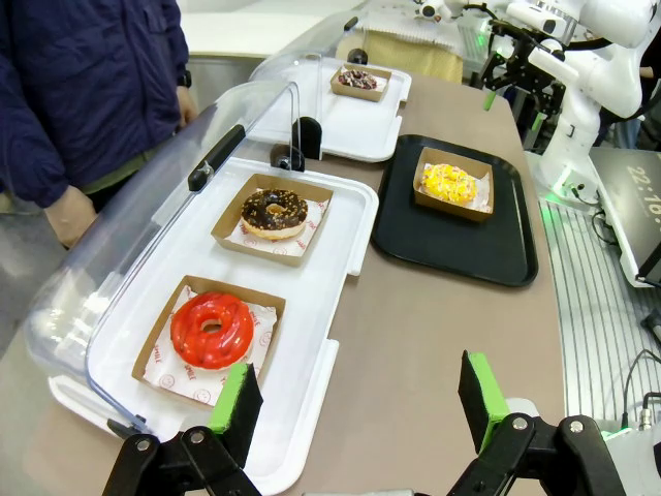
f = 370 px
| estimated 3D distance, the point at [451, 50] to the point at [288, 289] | 156.0 cm |
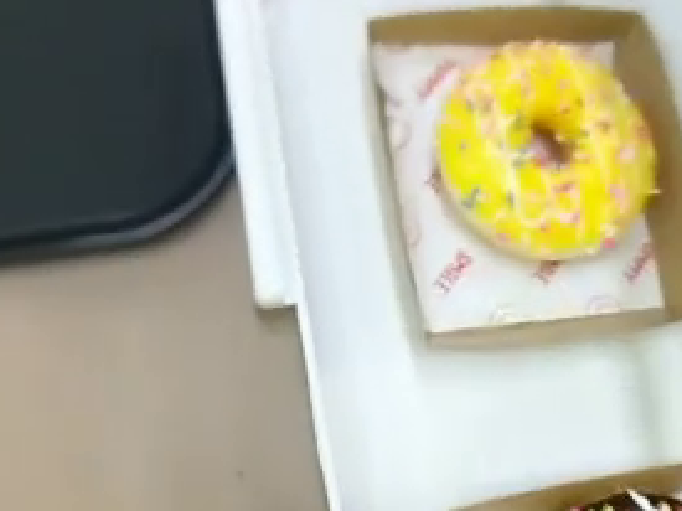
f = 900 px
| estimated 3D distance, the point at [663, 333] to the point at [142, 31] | 23.9 cm |
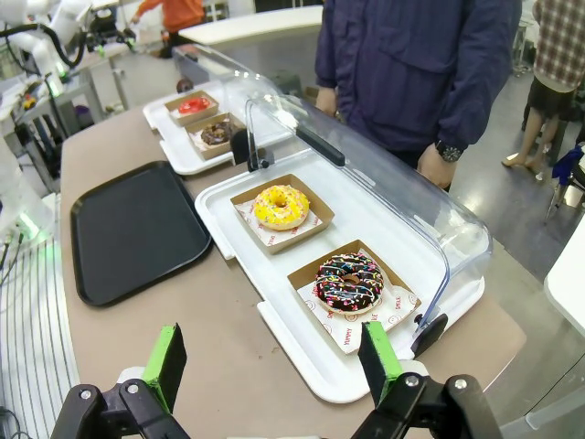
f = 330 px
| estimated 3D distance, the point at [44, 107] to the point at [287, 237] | 179.0 cm |
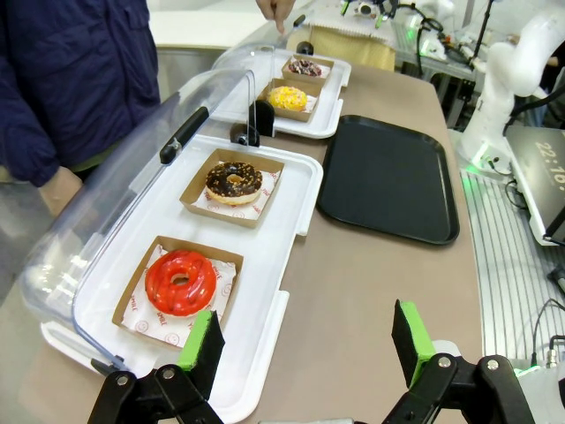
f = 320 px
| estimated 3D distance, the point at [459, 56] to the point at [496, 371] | 221.0 cm |
